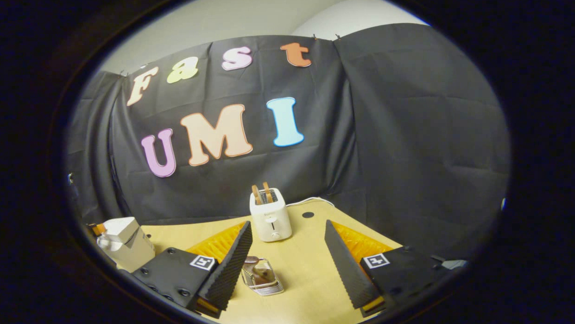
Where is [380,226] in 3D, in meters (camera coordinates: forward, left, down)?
(0.743, -0.609, 0.475)

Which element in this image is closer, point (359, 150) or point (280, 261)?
point (280, 261)

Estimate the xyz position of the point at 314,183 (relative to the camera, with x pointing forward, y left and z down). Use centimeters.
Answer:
(82.2, -15.2, 13.5)

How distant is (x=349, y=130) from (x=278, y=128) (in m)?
0.438

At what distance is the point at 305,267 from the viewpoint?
1.108 ft

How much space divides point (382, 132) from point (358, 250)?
831 millimetres

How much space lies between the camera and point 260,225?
0.459m

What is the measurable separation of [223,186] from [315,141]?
0.576m

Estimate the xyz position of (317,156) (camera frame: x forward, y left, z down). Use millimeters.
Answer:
(808, -167, -37)

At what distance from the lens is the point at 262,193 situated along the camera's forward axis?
615mm

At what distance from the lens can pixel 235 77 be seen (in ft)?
2.332

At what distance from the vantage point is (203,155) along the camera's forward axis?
69.7 centimetres

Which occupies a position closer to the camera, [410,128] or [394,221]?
[410,128]

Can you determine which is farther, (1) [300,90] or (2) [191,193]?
(1) [300,90]

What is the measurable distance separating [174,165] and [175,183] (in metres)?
0.119

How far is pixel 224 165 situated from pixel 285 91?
23.23 inches

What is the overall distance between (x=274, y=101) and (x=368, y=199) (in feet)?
2.953

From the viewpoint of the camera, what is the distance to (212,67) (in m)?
0.660

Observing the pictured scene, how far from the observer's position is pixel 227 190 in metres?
0.749

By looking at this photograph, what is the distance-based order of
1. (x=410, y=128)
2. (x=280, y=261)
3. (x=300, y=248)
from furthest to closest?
1. (x=410, y=128)
2. (x=300, y=248)
3. (x=280, y=261)

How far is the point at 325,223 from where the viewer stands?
56.5 cm

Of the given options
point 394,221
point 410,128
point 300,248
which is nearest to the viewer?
point 300,248

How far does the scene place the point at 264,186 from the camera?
55.8cm
